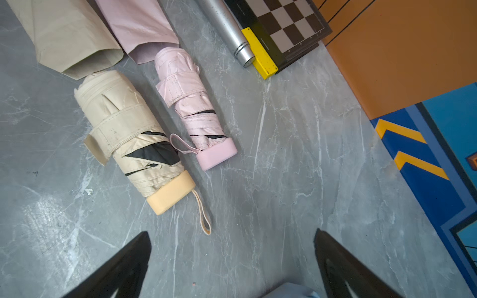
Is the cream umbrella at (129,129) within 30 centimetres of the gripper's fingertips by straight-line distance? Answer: yes
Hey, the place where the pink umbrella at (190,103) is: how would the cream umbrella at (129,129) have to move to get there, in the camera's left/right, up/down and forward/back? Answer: 5.6 centimetres to the right / 3.4 centimetres up / 3.5 centimetres forward
